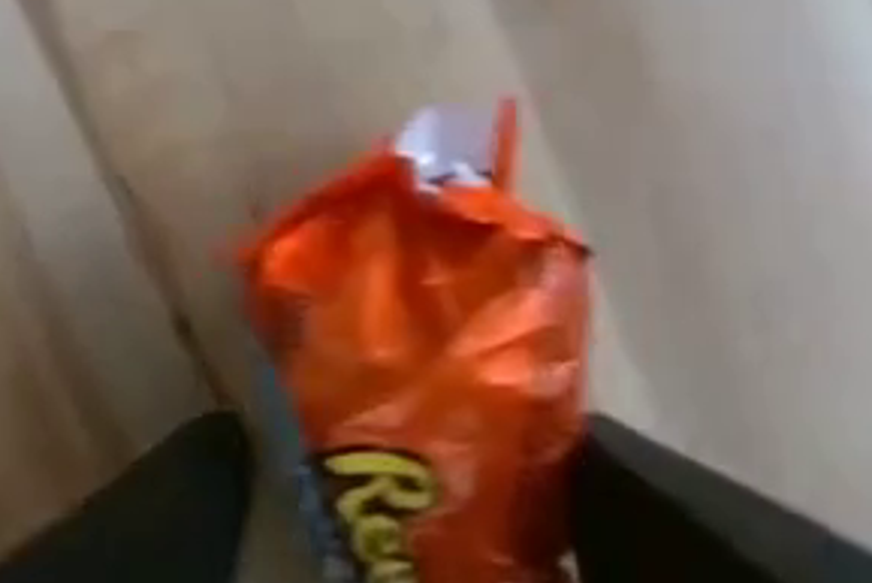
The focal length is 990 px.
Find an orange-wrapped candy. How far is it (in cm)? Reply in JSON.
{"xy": [423, 436], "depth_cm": 8.1}
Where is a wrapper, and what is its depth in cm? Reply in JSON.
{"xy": [360, 557], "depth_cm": 8.3}
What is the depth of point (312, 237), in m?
0.080
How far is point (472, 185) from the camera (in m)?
0.082
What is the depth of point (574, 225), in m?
0.096
